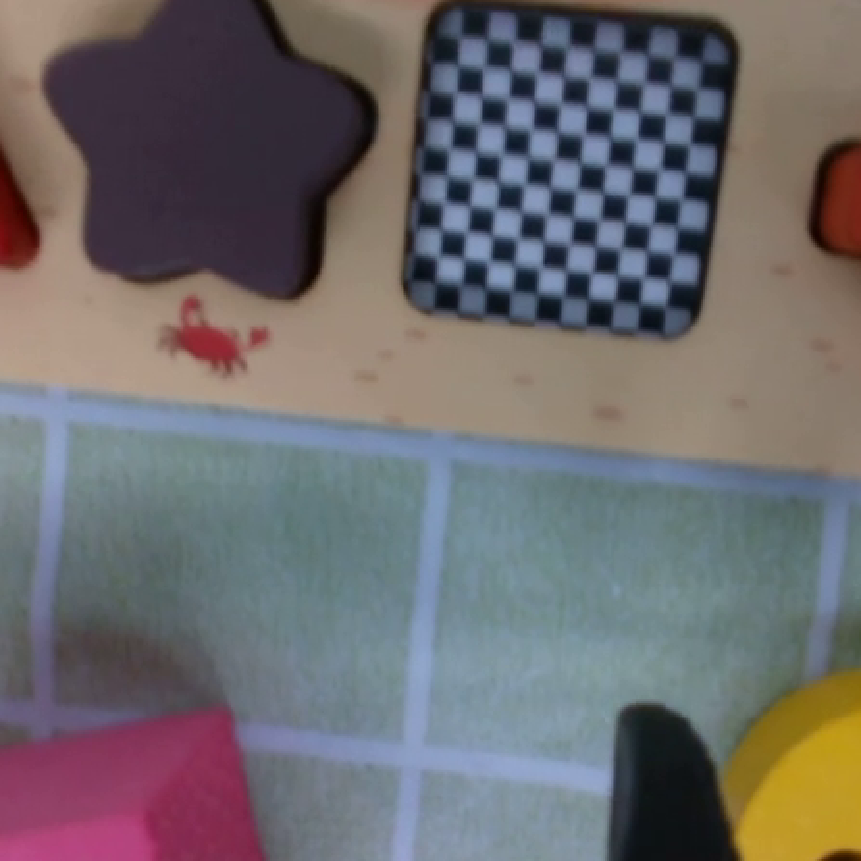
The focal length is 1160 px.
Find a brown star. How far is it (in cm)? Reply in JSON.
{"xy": [216, 139], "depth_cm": 13.4}
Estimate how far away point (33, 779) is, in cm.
14.1
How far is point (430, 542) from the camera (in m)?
0.15
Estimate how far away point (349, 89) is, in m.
0.13
